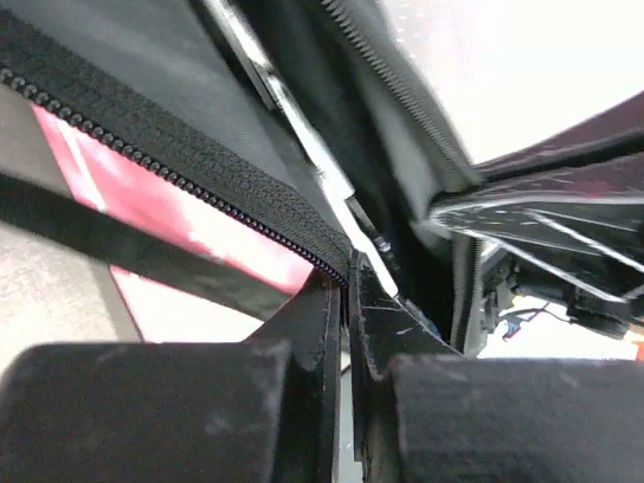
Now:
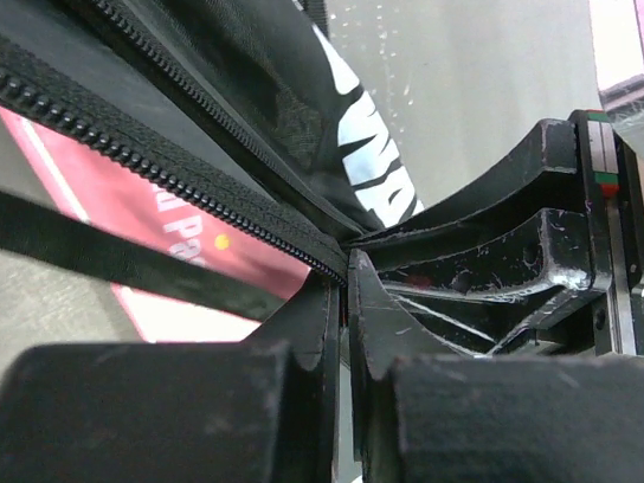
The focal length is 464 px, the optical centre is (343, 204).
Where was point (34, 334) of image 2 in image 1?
[35, 344]
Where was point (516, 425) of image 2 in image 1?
on the gripper
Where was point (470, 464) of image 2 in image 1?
on the gripper
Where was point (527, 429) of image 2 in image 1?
on the gripper
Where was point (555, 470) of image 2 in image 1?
on the gripper
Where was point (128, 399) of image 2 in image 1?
on the gripper
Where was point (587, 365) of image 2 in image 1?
on the gripper
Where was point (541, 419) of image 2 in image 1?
on the gripper
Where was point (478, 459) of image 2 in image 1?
on the gripper
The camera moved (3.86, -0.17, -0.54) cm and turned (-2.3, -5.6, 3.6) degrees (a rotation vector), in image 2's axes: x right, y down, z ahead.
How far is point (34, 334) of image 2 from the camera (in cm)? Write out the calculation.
In image 1: (35, 344)
Lens distortion: small
With the camera's turn undone = (35, 344) rotated by (2.3, 5.6, -3.6) degrees = (108, 333)
Parallax in x = 108 - 34 = 74 px
Pixels from centre = 108 - 343 = -235 px
Depth = (focal length · move right - pixels from centre · move ahead) / parallax = (464 · 3.86 - (-235) · (-0.54)) / 74 = (1791.04 - 126.9) / 74 = 1664.14 / 74 = 22.5 cm
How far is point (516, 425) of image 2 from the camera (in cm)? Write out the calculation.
In image 1: it moves with the camera, so can't triangulate
Depth by eye ≈ 3.0 cm
